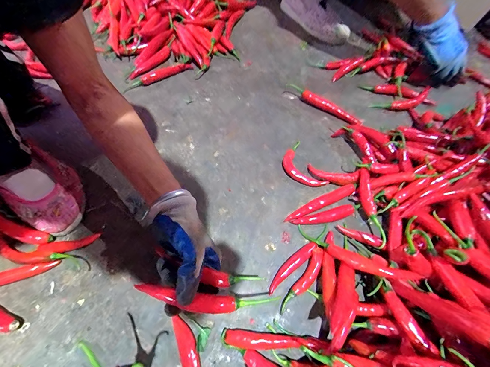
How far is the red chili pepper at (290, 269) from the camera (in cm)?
35.7
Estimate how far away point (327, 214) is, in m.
0.387
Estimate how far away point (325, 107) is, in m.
0.503
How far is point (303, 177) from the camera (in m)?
0.437
